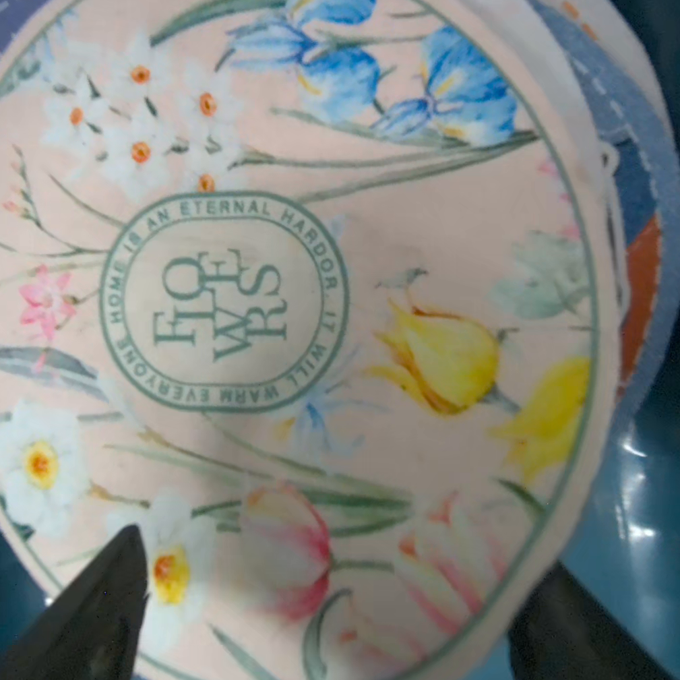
1. In this picture, the pink coaster at (243, 241) is left of the gripper or right?
a: right
b: left
b
2. What's the along-axis gap between the gripper tips and the pink coaster at (243, 241)?
a: 2 cm
b: 4 cm
b
3. From the wrist camera's point of view, how high or low is the pink coaster at (243, 241) relative to the gripper's aim?
a: 5 cm down
b: 5 cm up
b
